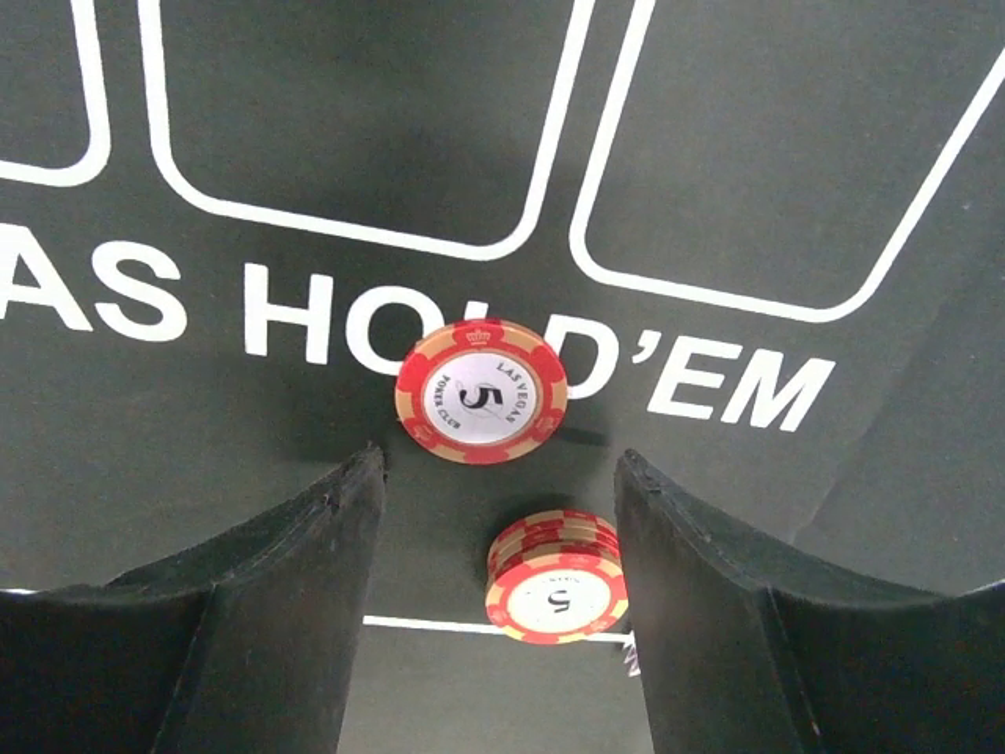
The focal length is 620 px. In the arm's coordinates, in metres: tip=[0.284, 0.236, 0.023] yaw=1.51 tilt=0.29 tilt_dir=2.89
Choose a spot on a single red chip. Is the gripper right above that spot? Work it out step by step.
Single red chip: at (481, 391)
Where the gripper would land: (496, 452)
Offset right in the image ≈ -0.004 m
Offset up in the image ≈ 0.018 m
Image right, in the arm's axes = (cos(yaw), sin(yaw)) = (cos(1.51), sin(1.51)) = (0.061, 0.998)
Image up, in the arm's axes = (-sin(yaw), cos(yaw)) = (-0.998, 0.061)
Move = offset right × image right + offset up × image up = -0.004 × (0.061, 0.998) + 0.018 × (-0.998, 0.061) = (-0.018, -0.003) m
New position = tip + move = (0.284, 0.236) + (-0.018, -0.003) = (0.266, 0.233) m
Distance to move = √((-0.018)² + (-0.003)²) = 0.018 m
Lined up (within 0.02 m)? 0.018 < 0.02, so yes
